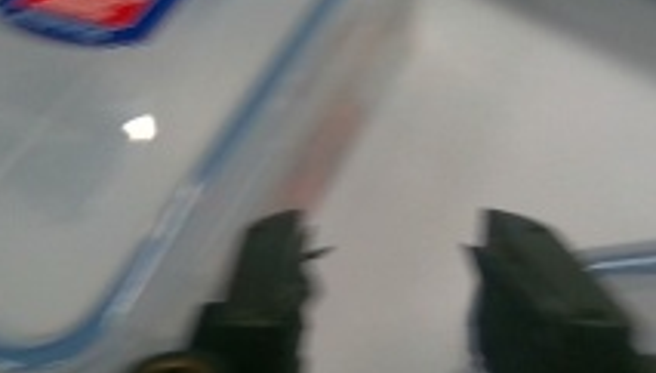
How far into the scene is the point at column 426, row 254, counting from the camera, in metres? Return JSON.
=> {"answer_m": 0.202}
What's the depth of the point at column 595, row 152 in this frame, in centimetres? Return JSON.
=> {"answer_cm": 21.8}
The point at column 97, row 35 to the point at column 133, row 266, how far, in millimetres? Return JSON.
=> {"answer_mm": 74}
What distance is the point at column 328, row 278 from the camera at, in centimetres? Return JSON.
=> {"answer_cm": 20.0}
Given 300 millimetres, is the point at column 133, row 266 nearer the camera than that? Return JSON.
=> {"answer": true}
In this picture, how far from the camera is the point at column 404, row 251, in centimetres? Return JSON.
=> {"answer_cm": 20.3}
